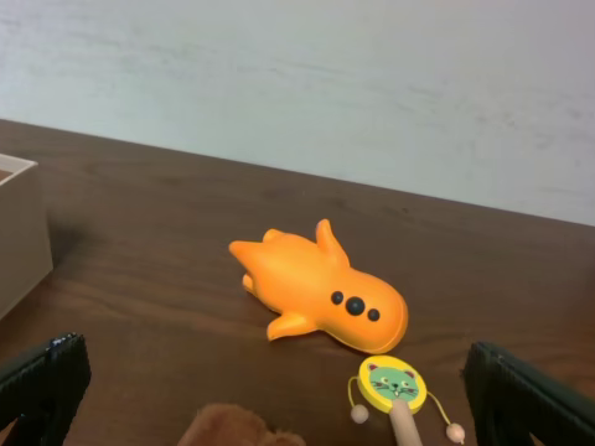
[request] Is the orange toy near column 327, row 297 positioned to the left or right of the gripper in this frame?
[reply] Right
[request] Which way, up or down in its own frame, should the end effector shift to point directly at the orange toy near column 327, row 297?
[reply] Down
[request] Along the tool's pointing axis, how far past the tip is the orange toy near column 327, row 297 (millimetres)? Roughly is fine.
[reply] 180 millimeters
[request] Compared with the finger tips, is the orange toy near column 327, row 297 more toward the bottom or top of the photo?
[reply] Top
